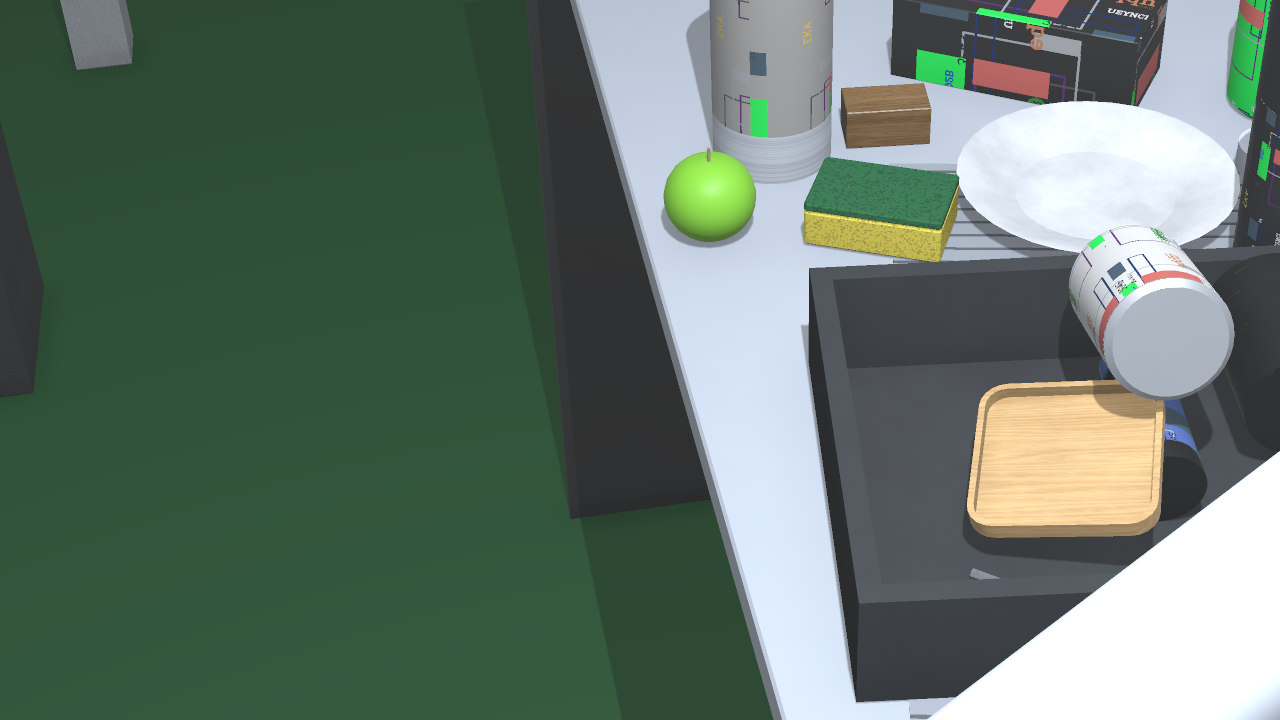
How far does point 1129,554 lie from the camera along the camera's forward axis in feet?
4.076

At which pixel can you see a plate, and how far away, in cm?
[1096,174], 155.1 cm

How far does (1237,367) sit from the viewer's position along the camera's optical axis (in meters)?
1.283

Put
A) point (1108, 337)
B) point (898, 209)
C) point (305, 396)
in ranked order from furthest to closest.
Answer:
point (305, 396)
point (898, 209)
point (1108, 337)

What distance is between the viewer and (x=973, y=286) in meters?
1.350

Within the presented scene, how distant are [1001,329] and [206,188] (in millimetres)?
2157

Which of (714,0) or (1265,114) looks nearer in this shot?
(1265,114)

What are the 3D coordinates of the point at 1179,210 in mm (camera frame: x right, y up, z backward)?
(380, 105, -1508)

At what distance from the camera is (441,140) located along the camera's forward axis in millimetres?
3396

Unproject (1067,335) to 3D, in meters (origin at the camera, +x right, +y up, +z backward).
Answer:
(0.275, 0.016, -1.376)

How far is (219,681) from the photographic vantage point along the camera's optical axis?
8.175 feet

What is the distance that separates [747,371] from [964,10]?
0.392 m

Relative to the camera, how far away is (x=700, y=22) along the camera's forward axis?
1.761 m

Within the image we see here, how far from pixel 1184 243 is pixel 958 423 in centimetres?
26.0

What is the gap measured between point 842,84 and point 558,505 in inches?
44.75

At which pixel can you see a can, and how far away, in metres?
(1150,313), 1.205 metres

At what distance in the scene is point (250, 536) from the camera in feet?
8.810

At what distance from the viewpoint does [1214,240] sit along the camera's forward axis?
1488 millimetres

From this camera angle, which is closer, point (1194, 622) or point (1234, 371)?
point (1194, 622)
